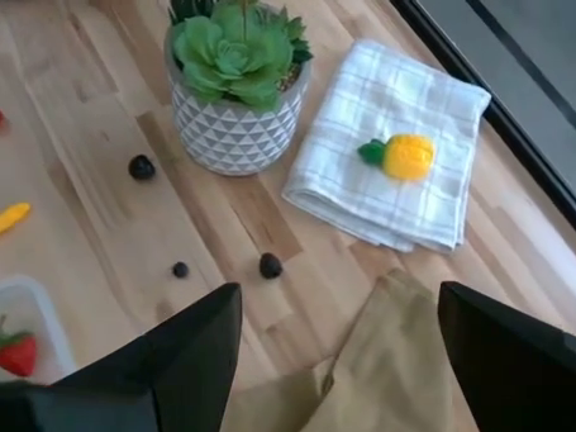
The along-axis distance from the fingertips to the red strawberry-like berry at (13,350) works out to 18.0 cm.
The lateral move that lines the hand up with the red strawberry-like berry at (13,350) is 25.2 cm to the left.
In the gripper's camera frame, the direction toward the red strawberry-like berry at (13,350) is down.
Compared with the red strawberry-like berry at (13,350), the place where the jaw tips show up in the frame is higher.
